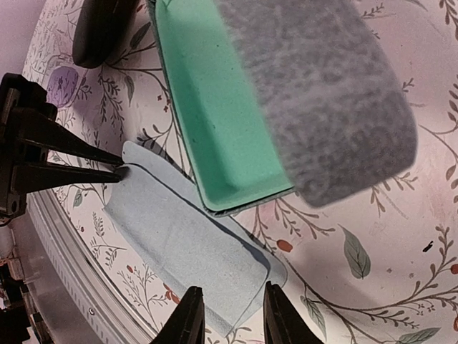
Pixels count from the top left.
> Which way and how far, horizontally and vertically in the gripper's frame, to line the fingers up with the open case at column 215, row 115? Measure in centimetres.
Left: 0.9 cm and up: 5.9 cm
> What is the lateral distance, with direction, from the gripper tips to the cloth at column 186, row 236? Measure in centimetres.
Left: 2.8 cm
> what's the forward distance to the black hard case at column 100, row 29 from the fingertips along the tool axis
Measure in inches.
4.7 in
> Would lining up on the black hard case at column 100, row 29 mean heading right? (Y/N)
N
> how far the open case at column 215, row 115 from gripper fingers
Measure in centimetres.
8.8 cm
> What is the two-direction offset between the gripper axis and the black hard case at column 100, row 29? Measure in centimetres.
Left: 10.2 cm and up: 12.2 cm
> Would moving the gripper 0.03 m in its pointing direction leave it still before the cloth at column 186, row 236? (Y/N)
Y
